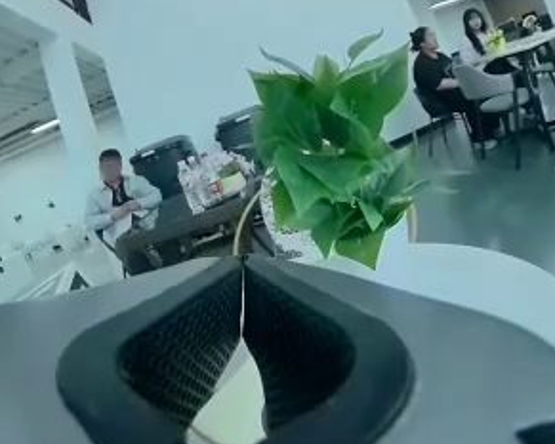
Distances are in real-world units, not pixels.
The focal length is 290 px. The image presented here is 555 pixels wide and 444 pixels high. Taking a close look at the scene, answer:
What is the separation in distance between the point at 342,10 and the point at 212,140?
2.261 metres

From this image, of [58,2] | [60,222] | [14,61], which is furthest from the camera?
[60,222]

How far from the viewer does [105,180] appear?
1.956m

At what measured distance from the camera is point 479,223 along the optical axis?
5.223 feet

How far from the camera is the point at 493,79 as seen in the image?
1.518m

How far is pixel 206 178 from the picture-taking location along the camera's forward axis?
1.278 m

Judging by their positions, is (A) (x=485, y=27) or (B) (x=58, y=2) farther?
(A) (x=485, y=27)

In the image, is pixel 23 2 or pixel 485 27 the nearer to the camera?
pixel 23 2

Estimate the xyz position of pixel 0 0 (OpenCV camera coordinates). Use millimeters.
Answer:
(-1918, -1337, 1030)

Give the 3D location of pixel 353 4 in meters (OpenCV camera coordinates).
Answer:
(1.047, -2.573, 2.840)

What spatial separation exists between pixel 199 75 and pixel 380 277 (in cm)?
304.7

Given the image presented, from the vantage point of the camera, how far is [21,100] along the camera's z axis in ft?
10.548

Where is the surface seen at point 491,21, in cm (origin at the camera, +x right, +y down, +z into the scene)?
(715.3, -560.2, 669.9)

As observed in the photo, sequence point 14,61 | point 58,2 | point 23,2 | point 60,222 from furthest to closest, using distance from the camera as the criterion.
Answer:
1. point 60,222
2. point 14,61
3. point 58,2
4. point 23,2

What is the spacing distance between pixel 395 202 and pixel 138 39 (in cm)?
339.7

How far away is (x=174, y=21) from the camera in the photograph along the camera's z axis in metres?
2.530

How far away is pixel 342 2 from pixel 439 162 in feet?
7.282

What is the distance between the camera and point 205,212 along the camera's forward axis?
1.205m

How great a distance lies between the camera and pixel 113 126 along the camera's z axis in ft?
16.246

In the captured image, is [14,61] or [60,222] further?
[60,222]

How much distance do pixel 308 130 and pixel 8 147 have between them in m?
6.728

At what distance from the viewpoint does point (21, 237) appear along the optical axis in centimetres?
536.6

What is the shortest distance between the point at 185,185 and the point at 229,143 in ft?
4.406
